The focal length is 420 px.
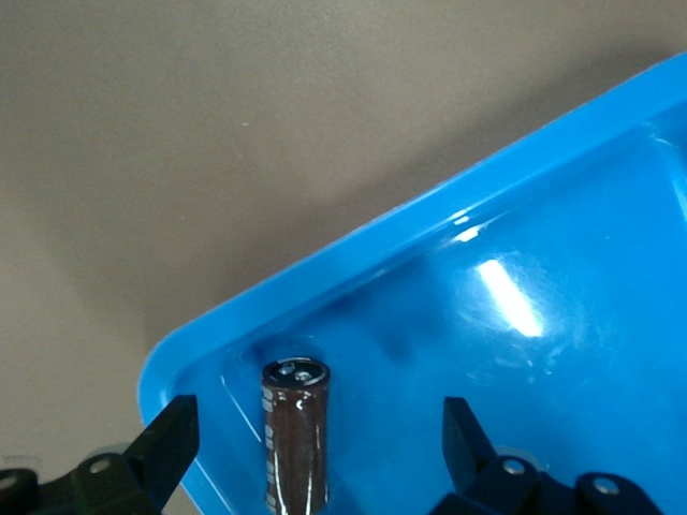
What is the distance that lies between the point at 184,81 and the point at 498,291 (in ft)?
0.52

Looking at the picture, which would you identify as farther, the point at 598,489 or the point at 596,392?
the point at 596,392

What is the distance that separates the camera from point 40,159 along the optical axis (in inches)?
7.15

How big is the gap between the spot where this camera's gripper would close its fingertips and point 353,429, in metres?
0.04

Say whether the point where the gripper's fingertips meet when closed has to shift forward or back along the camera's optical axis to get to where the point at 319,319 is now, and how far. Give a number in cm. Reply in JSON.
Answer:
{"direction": "forward", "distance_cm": 1.9}

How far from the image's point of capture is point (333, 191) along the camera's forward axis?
0.574 ft

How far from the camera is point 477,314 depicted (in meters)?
0.18

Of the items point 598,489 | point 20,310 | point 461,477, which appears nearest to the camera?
point 598,489

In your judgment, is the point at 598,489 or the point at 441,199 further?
the point at 441,199

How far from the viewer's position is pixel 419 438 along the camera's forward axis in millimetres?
192

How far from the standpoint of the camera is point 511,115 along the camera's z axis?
0.16m

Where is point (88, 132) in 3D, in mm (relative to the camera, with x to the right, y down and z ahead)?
(-111, -56, 178)

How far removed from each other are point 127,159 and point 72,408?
0.13 meters

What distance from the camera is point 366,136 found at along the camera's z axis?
0.17 meters

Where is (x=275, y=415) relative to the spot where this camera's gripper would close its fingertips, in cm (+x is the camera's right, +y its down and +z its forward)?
(-1.8, -0.1, 0.1)

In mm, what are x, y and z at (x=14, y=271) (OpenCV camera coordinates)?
(-156, 5, 193)

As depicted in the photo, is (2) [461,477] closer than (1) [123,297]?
Yes

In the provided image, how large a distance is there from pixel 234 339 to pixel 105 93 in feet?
0.39

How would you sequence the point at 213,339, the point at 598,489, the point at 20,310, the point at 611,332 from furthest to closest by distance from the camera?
1. the point at 20,310
2. the point at 611,332
3. the point at 213,339
4. the point at 598,489

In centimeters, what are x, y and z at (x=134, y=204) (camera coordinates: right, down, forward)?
(-9.4, -2.5, 18.3)

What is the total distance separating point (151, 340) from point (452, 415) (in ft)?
0.46

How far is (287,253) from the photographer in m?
0.18

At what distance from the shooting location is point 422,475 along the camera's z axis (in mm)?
196

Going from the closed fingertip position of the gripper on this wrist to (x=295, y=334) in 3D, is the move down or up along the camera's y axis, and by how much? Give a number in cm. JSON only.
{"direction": "up", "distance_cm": 3.0}

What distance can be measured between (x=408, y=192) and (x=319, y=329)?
71 millimetres

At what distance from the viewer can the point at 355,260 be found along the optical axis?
0.476 feet
